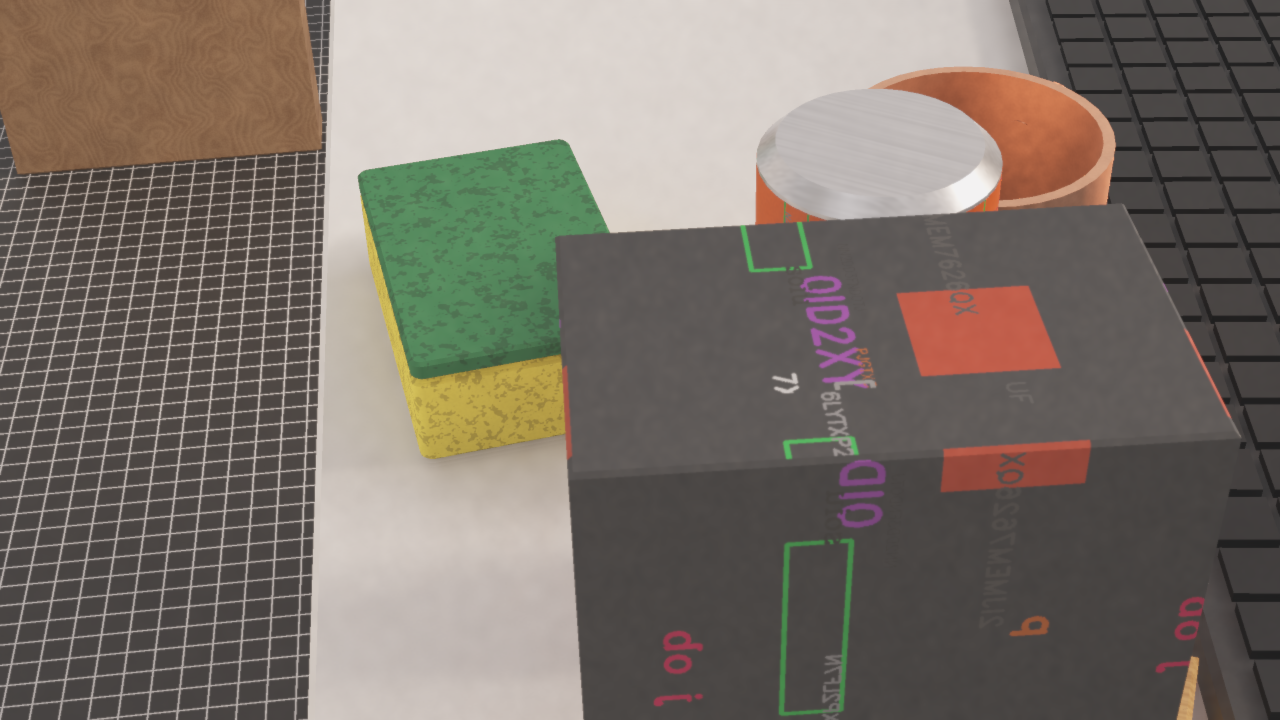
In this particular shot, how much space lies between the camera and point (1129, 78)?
25.61 inches

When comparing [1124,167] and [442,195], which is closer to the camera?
[442,195]

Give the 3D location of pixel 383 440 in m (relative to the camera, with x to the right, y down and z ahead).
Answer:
(-0.074, 0.023, 0.530)

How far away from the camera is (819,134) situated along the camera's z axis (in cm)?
40.0

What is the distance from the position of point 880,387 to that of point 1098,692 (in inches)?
2.66

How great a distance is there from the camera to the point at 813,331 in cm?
29.4

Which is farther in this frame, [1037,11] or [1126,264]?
[1037,11]

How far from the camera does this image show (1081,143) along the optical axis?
1.638 ft

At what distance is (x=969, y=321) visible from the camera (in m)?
0.295

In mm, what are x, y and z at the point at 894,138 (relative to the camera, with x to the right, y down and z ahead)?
(55, -48, 398)

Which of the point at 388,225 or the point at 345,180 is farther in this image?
the point at 345,180

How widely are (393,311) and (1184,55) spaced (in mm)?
314

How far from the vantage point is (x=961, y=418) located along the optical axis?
27.6 centimetres

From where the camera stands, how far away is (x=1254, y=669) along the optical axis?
0.433 m

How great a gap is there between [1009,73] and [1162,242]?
0.095 m

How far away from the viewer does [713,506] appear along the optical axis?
273 mm

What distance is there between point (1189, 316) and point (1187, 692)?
0.511 feet
